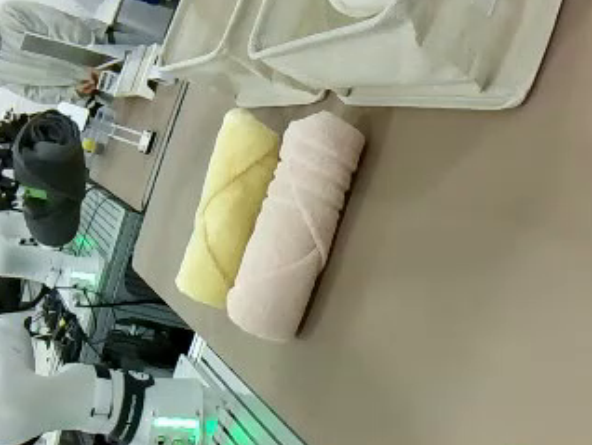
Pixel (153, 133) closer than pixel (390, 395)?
no

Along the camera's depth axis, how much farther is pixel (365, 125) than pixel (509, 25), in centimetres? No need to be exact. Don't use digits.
nineteen centimetres

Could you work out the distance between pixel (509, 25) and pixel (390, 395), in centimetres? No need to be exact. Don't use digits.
twenty-nine centimetres

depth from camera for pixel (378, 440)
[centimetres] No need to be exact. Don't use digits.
fifty centimetres

